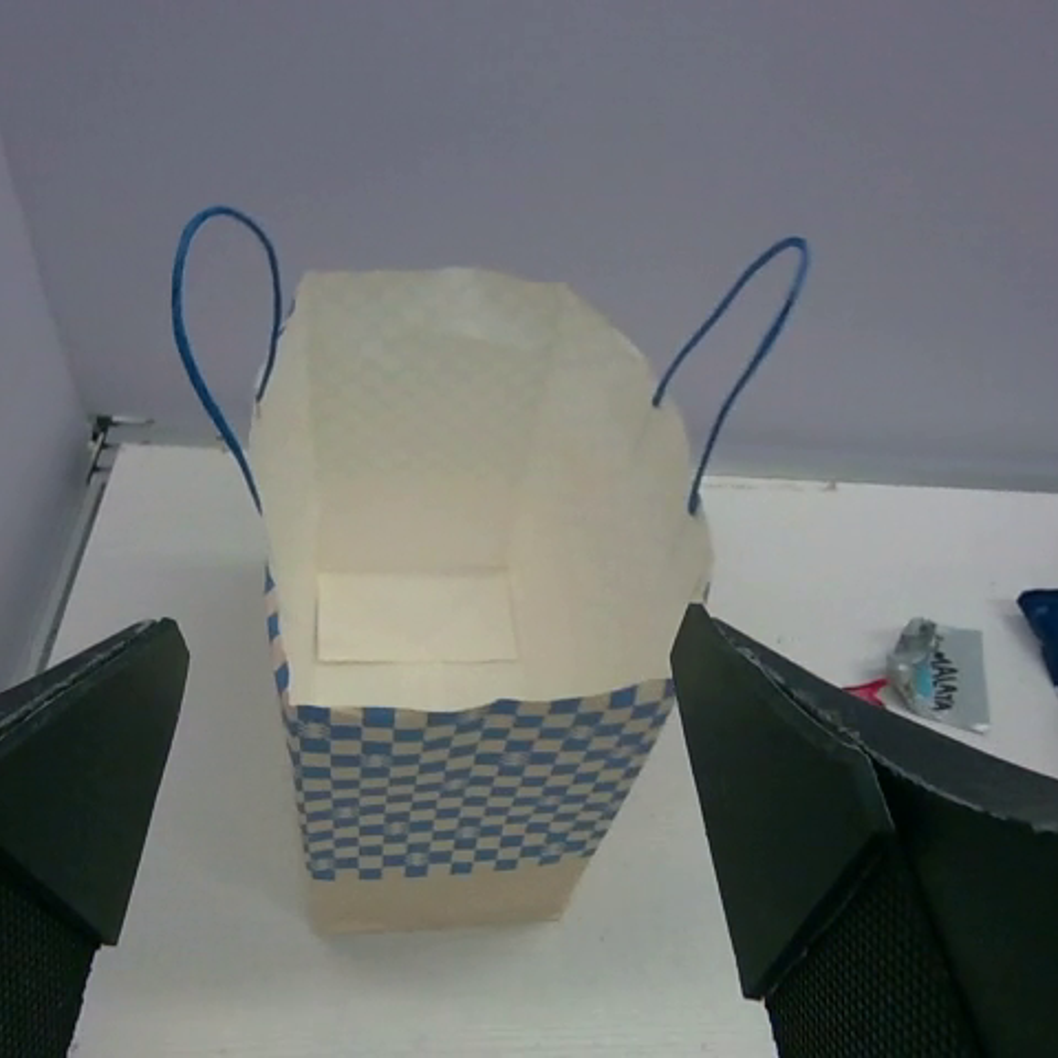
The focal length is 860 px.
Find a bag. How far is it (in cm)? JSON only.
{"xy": [466, 468], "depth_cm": 60.5}
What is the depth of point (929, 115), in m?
0.60
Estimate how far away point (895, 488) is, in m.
0.81
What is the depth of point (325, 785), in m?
0.36
